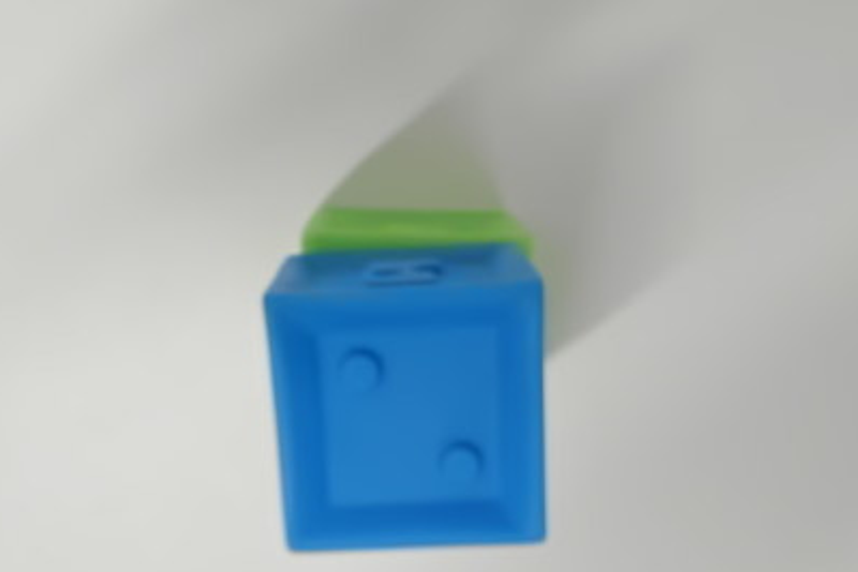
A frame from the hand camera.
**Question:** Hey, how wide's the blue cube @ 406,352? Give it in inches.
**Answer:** Close to 2.0 inches.

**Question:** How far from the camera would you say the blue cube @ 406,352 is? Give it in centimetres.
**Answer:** 21.1 centimetres or so.

